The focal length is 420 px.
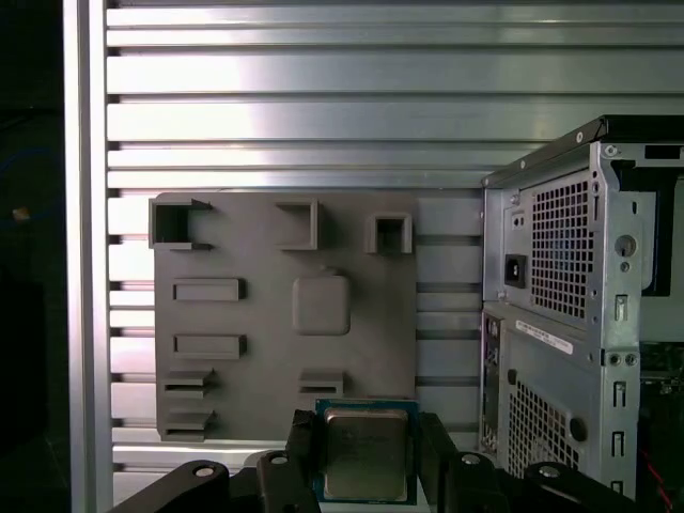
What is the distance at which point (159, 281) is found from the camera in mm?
353

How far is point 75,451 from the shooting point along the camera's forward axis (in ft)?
1.200

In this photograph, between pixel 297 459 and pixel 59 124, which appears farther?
pixel 59 124

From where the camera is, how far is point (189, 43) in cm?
35.4

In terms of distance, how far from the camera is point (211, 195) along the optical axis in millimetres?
351

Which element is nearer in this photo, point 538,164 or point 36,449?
point 538,164

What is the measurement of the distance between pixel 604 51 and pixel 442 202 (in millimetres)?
182

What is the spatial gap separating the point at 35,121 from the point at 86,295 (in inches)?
45.71

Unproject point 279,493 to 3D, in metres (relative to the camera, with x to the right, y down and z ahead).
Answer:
(-0.013, 0.050, 0.090)

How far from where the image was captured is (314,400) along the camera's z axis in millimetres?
353

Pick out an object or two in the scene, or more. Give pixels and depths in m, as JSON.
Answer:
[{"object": "cpu", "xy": [366, 454], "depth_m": 0.147}]

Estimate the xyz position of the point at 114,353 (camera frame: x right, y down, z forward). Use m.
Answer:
(-0.197, 0.079, 0.363)

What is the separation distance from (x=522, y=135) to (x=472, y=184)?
2.27 inches

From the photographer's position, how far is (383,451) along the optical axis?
14.7cm

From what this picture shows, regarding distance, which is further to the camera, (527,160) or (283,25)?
(283,25)

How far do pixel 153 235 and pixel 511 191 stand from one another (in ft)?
0.893

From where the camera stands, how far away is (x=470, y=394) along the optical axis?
35.8cm

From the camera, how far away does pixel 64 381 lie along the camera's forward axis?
1227 millimetres
